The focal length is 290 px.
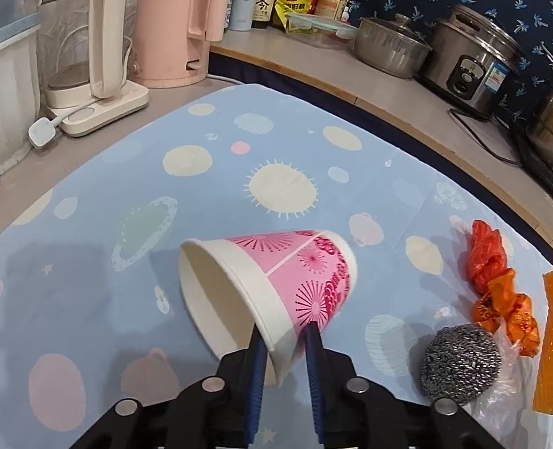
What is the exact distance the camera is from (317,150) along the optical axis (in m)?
0.32

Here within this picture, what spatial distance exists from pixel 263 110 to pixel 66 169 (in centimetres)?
25.7

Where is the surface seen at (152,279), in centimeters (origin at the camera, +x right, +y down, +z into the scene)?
(-8.2, 3.5, 17.7)

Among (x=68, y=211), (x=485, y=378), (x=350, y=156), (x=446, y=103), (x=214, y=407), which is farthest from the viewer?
(x=446, y=103)

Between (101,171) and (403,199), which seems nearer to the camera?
(101,171)

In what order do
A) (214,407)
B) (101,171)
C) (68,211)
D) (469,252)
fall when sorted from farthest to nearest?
(469,252) → (101,171) → (68,211) → (214,407)

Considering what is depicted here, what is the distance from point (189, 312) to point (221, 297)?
0.03 m

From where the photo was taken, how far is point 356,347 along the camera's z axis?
174 millimetres

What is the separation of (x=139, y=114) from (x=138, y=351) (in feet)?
1.13

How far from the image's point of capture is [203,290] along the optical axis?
0.534 feet

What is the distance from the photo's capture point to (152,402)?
0.13 m

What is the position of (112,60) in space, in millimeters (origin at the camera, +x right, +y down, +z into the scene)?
(-206, -211, 278)

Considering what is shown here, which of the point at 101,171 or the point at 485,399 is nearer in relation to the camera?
the point at 485,399

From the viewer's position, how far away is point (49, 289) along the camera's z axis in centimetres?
15.2

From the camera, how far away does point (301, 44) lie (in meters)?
0.59

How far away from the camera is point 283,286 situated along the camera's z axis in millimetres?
121

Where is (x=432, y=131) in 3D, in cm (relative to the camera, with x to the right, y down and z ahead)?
(24.5, -15.5, 39.8)

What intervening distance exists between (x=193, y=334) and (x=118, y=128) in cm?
31.2

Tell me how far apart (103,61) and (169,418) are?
0.38m

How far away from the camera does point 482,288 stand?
22.2cm

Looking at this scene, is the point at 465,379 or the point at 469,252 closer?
the point at 465,379

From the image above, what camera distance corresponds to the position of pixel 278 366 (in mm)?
110

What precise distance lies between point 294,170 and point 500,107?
0.93m
